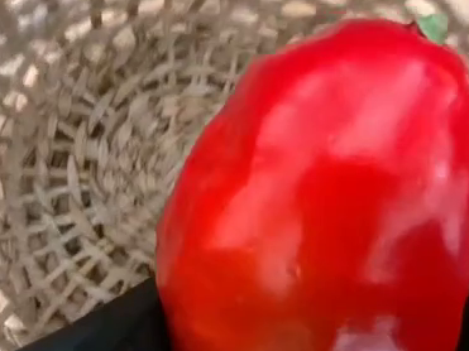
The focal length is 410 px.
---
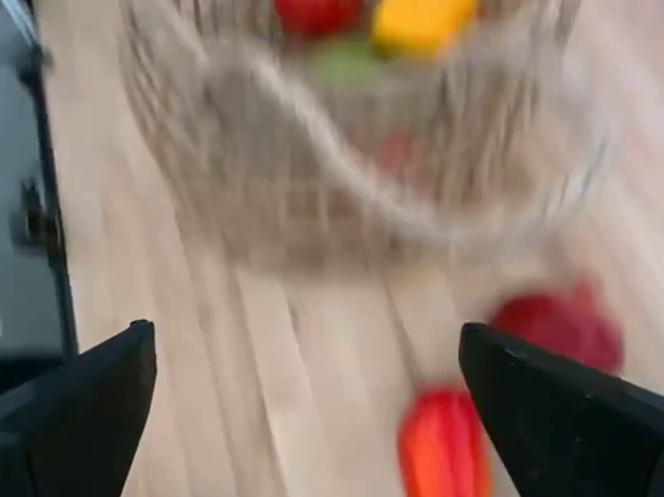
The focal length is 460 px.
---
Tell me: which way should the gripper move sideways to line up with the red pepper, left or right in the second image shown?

Right

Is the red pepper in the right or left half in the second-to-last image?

Right

